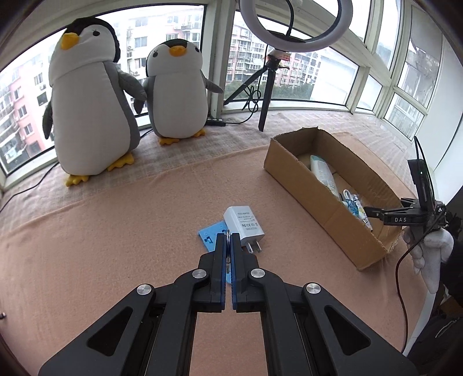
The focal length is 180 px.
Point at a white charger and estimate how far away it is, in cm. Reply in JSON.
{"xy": [240, 219], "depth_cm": 20.4}
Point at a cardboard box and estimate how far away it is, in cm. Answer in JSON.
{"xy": [286, 173], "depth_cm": 26.5}
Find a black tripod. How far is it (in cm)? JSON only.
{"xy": [272, 64], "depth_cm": 35.6}
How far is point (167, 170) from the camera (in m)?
0.286
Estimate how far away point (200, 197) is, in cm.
25.4
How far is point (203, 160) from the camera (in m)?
0.314
